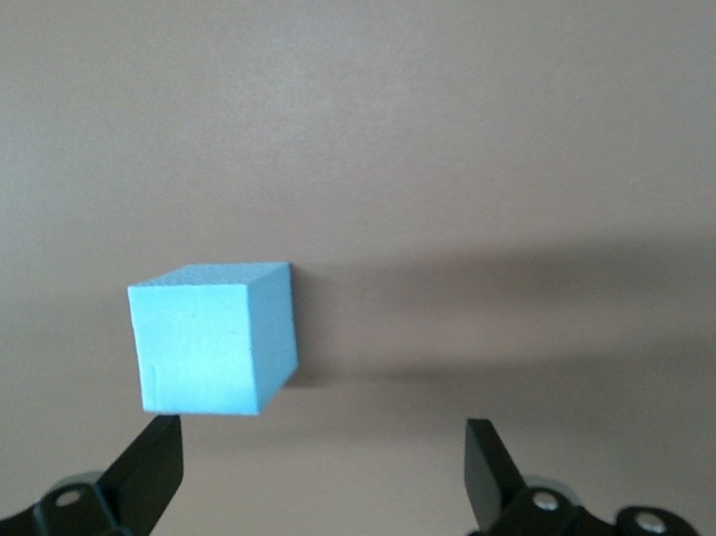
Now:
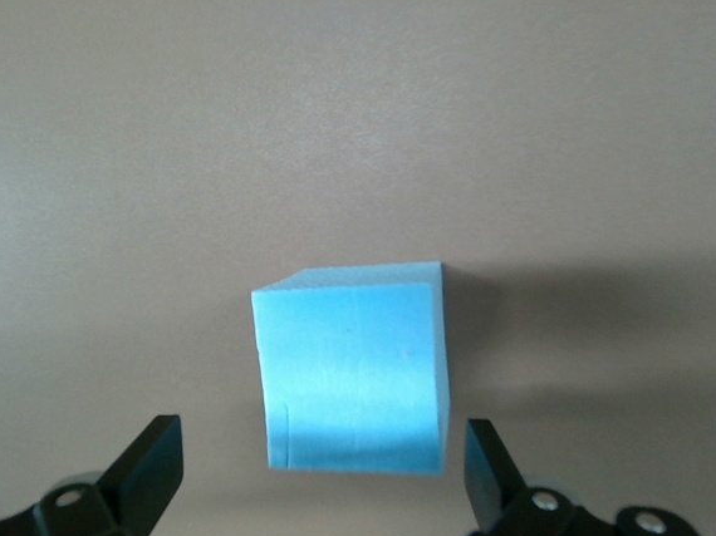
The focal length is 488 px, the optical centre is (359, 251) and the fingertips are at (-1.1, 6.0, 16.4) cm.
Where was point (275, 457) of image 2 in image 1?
[148, 403]
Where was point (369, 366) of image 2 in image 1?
[208, 341]
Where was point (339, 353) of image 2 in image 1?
[188, 332]
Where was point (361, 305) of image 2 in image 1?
[201, 298]
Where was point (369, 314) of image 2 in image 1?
[207, 305]
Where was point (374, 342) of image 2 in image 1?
[211, 324]
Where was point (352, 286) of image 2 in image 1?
[195, 285]
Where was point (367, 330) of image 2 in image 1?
[206, 316]
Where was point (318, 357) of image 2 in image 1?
[174, 334]
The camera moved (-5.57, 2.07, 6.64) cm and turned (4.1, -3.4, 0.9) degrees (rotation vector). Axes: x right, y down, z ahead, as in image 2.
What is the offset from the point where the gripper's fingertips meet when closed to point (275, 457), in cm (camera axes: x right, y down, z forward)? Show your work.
Match in image 1: (148, 403)
Lens distortion: small
Corrected for the turn = (148, 403) rotated by (-4.1, 3.4, -0.9) degrees = (179, 441)
Disparity in x = 179 - 275 = -96 px
Pixels from centre = 179 - 359 = -180 px
Depth = (focal length · move right - pixels from centre · move ahead) / disparity = (488 · (-5.57) - (-180) · 6.64) / (-96) = (-2718.16 - (-1195.2)) / (-96) = -1522.96 / (-96) = 15.9 cm
Right of the camera = (x - centre x) · depth / focal length = (275 - 359) · 15.9 / 488 = -2.7 cm
Down from the camera = (y - centre y) · depth / focal length = (457 - 251) · 15.9 / 488 = 6.7 cm
Offset = (right, down, depth) - fingertips = (-2.7, 6.7, 15.9) - (-1.1, 6.0, 16.4) = (-1.6, 0.7, -0.5) cm
Between the fingers? yes
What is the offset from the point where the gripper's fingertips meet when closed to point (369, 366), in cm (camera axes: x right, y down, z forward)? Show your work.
Match in image 1: (208, 341)
Lens distortion: small
Corrected for the turn = (208, 341) rotated by (-4.1, 3.4, -0.9) degrees = (239, 378)
Disparity in x = 239 - 369 = -130 px
Pixels from centre = 239 - 359 = -120 px
Depth = (focal length · move right - pixels from centre · move ahead) / disparity = (488 · (-5.57) - (-120) · 6.64) / (-130) = (-2718.16 - (-796.8)) / (-130) = -1921.36 / (-130) = 14.8 cm
Right of the camera = (x - centre x) · depth / focal length = (369 - 359) · 14.8 / 488 = 0.3 cm
Down from the camera = (y - centre y) · depth / focal length = (366 - 251) · 14.8 / 488 = 3.5 cm
Offset = (right, down, depth) - fingertips = (0.3, 3.5, 14.8) - (-1.1, 6.0, 16.4) = (1.4, -2.5, -1.6) cm
Between the fingers? no
